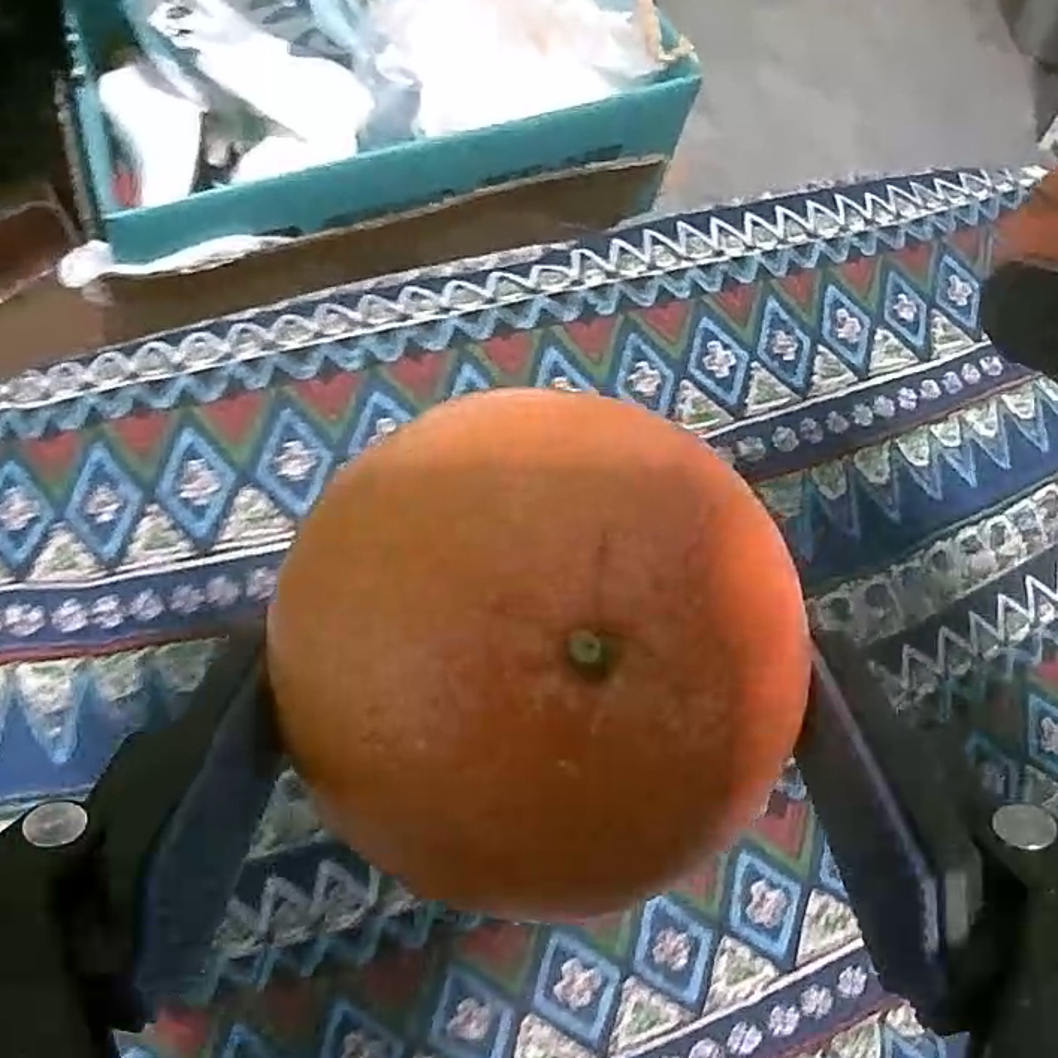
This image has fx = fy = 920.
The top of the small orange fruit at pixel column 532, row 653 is 21.6 centimetres above the table.
